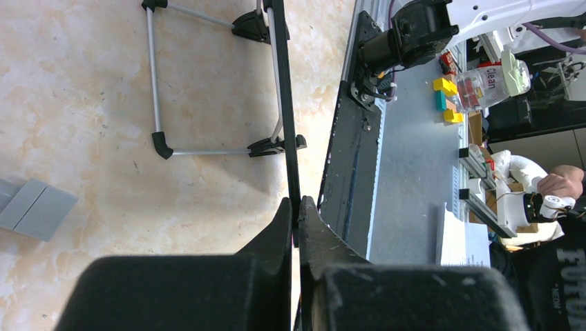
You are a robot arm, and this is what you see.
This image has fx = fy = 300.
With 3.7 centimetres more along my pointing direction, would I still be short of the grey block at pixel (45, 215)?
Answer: No
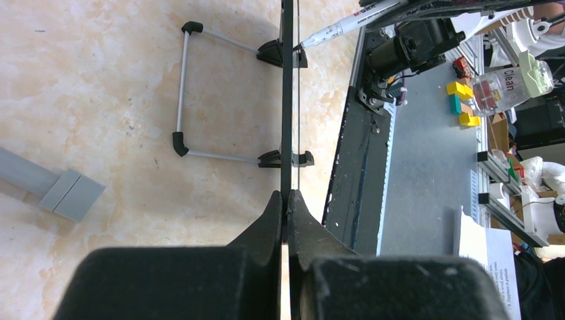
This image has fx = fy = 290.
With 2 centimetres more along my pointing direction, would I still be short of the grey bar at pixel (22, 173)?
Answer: Yes
